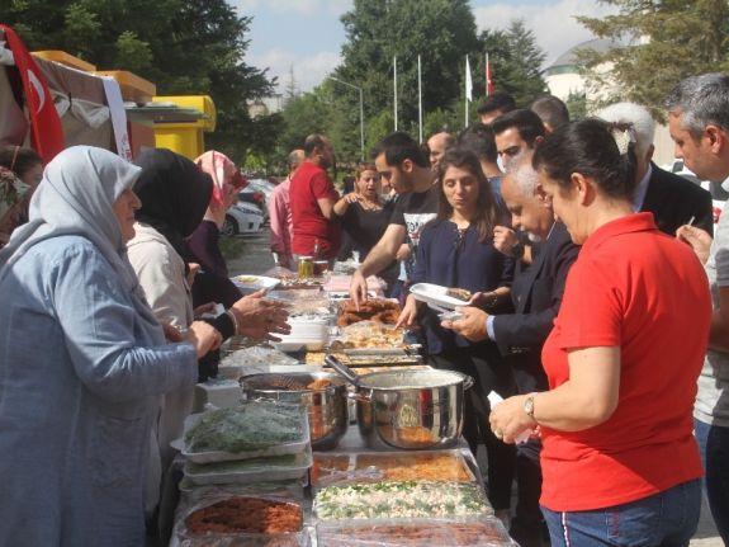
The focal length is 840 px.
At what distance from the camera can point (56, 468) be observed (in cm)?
205

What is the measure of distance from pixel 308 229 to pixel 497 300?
3.87m

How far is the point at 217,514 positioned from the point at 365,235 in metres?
4.60

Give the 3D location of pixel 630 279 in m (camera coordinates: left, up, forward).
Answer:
(-0.54, -0.01, 1.69)

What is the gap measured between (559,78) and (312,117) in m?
26.7

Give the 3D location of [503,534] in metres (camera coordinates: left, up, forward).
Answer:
(-0.35, -0.65, 2.07)

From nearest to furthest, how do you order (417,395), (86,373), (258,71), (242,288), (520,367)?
(86,373)
(417,395)
(520,367)
(242,288)
(258,71)

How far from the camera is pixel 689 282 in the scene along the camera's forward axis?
1.77 m

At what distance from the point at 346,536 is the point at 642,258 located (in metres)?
1.00

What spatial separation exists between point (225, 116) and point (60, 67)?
1934 centimetres

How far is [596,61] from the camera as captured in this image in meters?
28.2

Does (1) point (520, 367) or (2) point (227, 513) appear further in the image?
(1) point (520, 367)

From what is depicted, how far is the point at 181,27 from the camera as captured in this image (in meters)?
21.5

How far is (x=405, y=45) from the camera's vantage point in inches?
2246

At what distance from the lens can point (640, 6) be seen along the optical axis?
90.6ft

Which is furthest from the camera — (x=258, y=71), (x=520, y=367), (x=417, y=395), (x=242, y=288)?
(x=258, y=71)

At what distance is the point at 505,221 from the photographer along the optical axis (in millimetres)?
3732

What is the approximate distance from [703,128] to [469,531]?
4.08 feet

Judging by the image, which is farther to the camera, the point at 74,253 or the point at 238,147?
the point at 238,147

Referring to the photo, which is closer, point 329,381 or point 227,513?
point 227,513

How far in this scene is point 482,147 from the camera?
4642 mm

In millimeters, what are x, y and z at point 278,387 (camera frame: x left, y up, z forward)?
(289, -384, 2836)

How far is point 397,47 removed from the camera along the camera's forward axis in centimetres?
5730
